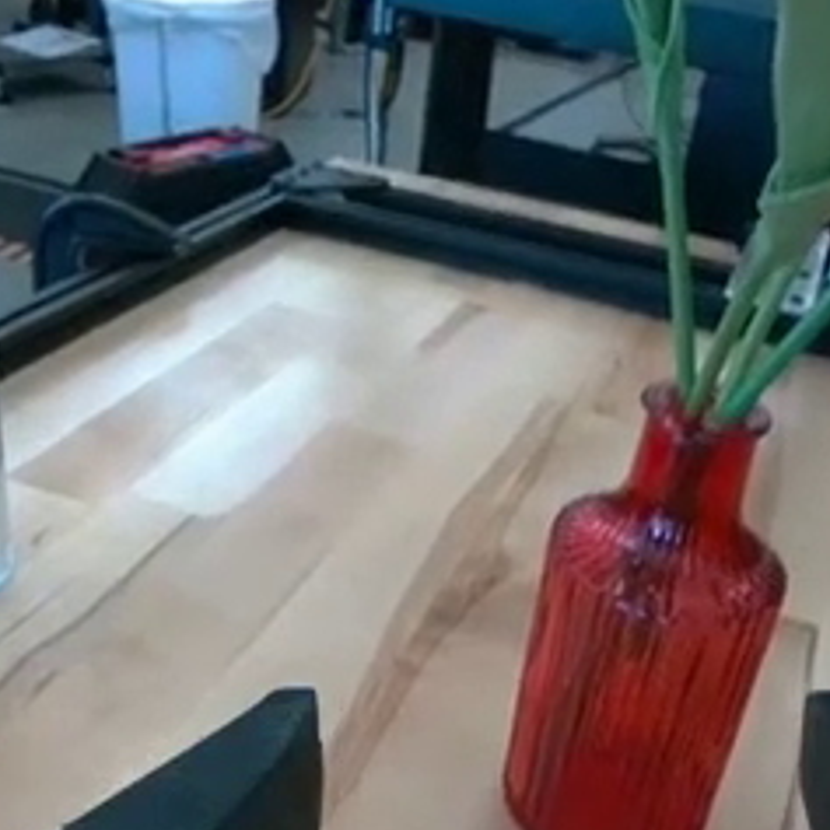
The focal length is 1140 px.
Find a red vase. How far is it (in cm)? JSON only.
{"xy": [660, 579], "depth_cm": 26.1}
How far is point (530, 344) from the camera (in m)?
0.611
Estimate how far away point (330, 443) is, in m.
0.491
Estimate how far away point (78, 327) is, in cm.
54.9
